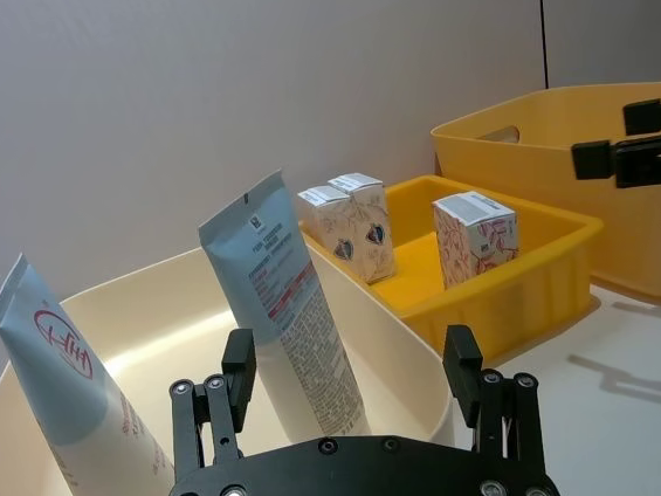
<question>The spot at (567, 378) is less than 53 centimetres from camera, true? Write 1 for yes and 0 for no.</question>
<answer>1</answer>
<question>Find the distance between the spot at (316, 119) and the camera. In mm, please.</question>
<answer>480</answer>
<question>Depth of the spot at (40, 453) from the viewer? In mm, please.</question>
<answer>328</answer>
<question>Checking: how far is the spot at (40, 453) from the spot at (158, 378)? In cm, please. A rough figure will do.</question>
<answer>11</answer>
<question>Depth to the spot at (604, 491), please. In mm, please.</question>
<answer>227</answer>
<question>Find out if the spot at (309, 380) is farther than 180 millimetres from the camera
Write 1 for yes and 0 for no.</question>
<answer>1</answer>
